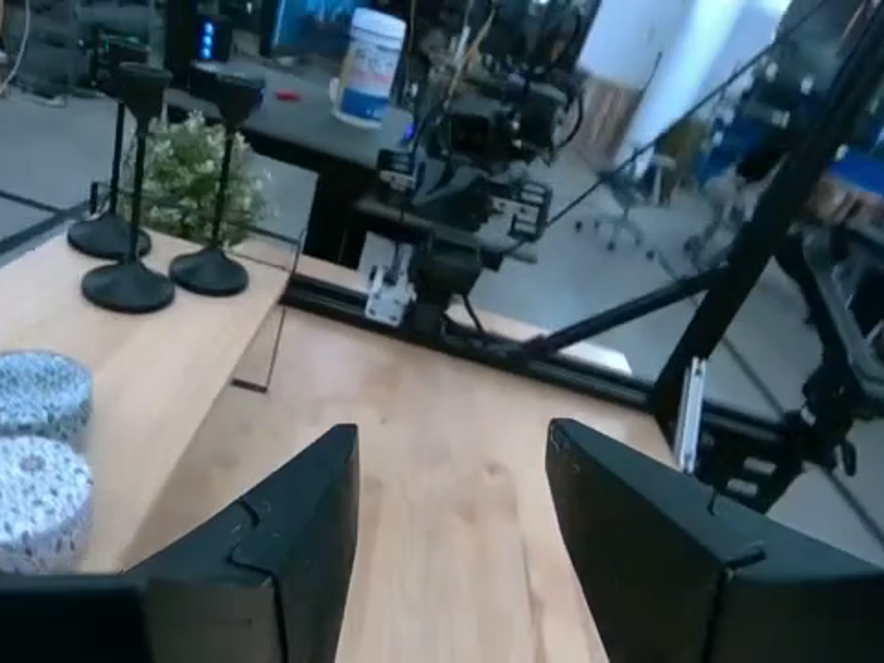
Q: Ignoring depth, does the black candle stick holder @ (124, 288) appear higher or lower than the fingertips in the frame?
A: The black candle stick holder @ (124, 288) is higher in the frame.
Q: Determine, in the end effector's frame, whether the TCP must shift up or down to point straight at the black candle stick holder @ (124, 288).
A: In the tool frame, the vertical direction toward the black candle stick holder @ (124, 288) is down.
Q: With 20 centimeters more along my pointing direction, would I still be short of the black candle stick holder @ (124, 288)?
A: Yes.
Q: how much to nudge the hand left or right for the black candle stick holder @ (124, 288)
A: The horizontal offset in the image from the tool tip to the black candle stick holder @ (124, 288) is 21.7 centimeters left.
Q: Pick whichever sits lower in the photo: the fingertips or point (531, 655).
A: In the photo, point (531, 655) appears lower than the fingertips.
